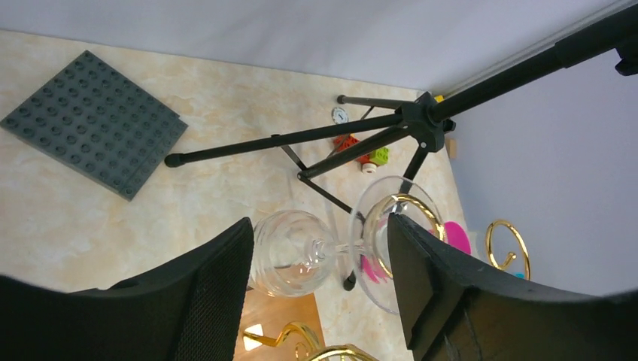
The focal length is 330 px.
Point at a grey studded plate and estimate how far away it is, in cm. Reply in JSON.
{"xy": [89, 119], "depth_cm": 37.6}
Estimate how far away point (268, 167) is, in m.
0.524
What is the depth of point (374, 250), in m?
0.162
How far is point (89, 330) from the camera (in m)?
0.048
